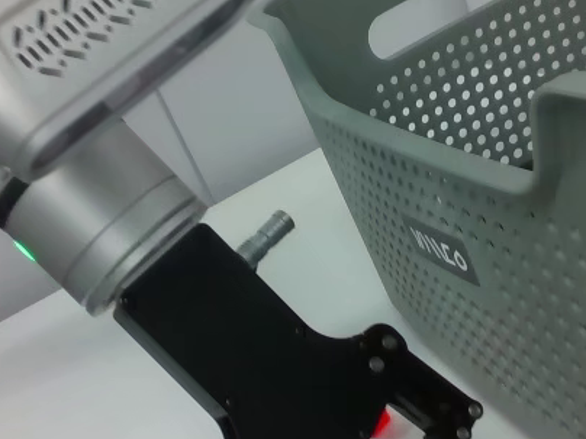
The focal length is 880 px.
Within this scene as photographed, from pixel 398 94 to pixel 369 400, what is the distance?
25.0 centimetres

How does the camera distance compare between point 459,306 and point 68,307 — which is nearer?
point 459,306

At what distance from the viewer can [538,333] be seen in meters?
0.30

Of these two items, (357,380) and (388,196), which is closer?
(357,380)

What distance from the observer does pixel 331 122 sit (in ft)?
1.20

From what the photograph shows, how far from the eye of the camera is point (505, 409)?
1.242 feet

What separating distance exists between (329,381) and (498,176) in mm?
89

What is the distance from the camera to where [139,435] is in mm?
501

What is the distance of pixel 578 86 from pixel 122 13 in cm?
11.0

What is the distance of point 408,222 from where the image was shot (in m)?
0.36

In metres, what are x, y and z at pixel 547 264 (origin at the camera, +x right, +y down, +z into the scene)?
(0.076, 0.013, 0.261)

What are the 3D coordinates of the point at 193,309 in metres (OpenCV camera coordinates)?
(-0.032, 0.029, 0.282)

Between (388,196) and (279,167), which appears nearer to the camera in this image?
(388,196)

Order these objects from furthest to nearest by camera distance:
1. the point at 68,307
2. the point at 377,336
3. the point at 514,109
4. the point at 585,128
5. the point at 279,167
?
the point at 279,167, the point at 68,307, the point at 514,109, the point at 377,336, the point at 585,128

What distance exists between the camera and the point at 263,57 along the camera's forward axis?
2.566 feet

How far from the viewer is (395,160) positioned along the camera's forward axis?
335mm

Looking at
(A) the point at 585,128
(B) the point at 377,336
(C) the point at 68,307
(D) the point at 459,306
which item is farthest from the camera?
(C) the point at 68,307

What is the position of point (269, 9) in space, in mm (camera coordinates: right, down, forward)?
(-12, -106, 448)

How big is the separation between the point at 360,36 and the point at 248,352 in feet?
0.82

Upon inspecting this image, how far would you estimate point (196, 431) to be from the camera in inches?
18.96

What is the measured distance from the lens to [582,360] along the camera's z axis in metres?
0.28

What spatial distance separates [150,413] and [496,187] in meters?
0.33

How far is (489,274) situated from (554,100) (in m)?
0.12
